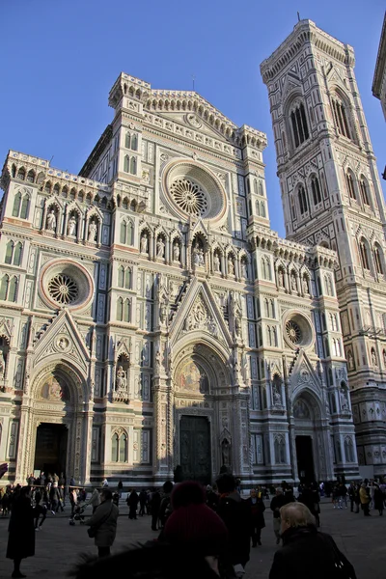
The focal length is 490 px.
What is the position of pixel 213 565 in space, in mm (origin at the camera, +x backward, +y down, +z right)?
(-2182, 1227, 92)

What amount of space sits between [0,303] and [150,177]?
12881 mm

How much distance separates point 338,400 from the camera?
102 feet

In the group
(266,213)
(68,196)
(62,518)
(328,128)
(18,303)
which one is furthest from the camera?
(328,128)

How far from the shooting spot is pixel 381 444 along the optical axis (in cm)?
3247

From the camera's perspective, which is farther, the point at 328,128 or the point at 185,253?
the point at 328,128

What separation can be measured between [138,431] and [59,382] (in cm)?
454

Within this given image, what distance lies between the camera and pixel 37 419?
2228cm

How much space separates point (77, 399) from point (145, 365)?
387 centimetres

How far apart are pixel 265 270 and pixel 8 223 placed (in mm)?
16084

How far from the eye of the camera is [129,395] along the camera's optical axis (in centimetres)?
2381

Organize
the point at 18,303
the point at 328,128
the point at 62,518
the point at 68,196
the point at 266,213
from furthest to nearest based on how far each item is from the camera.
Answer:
the point at 328,128 > the point at 266,213 > the point at 68,196 > the point at 18,303 > the point at 62,518

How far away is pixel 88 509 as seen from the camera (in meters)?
19.6

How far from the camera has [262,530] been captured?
1458 centimetres

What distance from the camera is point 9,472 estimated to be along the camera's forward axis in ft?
65.8

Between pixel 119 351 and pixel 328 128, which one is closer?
pixel 119 351

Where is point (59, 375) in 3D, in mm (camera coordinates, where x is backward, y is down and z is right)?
(-23547, 4153, -6427)

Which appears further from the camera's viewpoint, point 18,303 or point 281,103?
point 281,103

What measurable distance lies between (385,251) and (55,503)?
106ft

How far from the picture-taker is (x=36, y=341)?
22.7 metres

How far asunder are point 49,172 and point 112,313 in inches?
327

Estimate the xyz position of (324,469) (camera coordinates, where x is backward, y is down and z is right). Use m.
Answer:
(-29.48, 10.84, 7.93)

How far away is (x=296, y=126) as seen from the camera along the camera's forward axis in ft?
154
